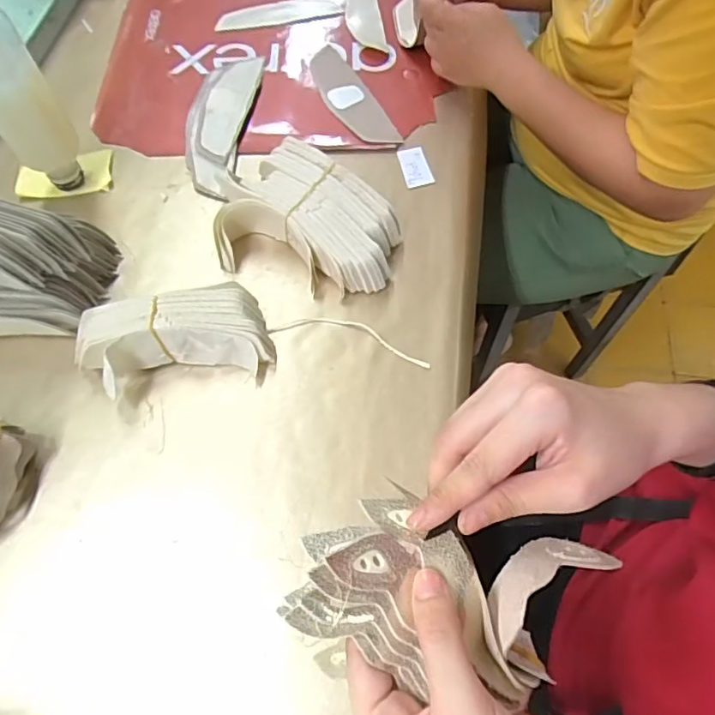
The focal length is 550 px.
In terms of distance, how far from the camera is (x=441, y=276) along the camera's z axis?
1.673 feet

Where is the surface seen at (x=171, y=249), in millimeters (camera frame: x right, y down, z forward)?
(-180, -104, 530)

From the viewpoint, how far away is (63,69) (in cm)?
64.9

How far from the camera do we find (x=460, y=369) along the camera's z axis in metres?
0.480

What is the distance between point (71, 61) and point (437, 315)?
547 millimetres

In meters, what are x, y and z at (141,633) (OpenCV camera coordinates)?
(-0.156, 0.198, 0.393)

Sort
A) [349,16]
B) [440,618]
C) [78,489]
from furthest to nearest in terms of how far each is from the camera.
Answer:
[349,16] > [78,489] > [440,618]

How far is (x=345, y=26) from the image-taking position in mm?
676

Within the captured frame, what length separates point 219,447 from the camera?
1.463ft

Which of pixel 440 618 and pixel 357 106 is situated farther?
pixel 357 106

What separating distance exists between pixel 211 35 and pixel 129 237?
31.0cm

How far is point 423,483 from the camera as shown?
1.403ft

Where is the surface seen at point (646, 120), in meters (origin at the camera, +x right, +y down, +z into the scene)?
(0.251, -0.206, 0.474)

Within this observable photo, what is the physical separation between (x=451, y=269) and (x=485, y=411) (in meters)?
0.272

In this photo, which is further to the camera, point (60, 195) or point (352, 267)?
point (60, 195)

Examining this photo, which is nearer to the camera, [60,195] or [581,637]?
[581,637]

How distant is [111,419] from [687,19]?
54.9 cm

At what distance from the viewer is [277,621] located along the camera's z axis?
39.1 cm

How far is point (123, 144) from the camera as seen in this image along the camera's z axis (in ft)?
1.946

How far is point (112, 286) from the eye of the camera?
1.674ft

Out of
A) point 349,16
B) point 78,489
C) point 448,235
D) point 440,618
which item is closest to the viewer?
point 440,618

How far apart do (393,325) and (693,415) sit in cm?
25.6
